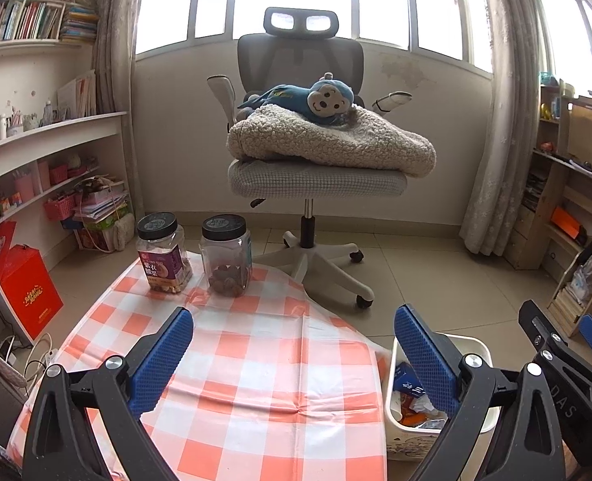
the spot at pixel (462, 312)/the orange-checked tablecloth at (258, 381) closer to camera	The orange-checked tablecloth at (258, 381).
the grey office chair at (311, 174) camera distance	54.7 cm.
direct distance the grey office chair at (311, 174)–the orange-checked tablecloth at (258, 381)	43.1 cm.
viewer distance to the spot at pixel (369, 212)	138.7 cm.
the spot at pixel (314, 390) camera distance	34.3 cm.
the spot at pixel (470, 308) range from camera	84.5 cm.
